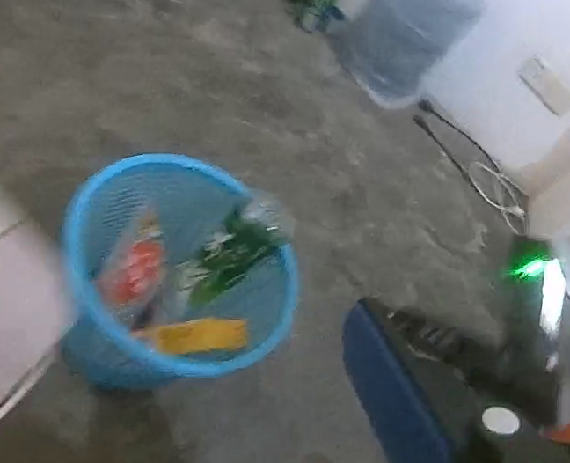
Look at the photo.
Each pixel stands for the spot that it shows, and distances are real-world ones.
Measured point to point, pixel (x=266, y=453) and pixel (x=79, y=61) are 28.5 in apart.
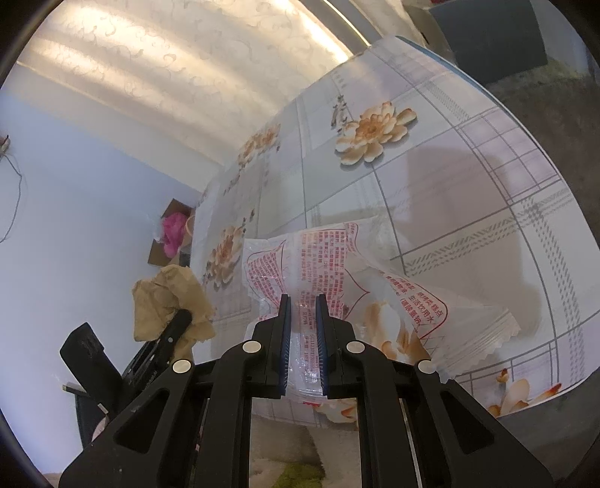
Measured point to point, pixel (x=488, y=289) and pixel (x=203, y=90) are 49.3 in apart.
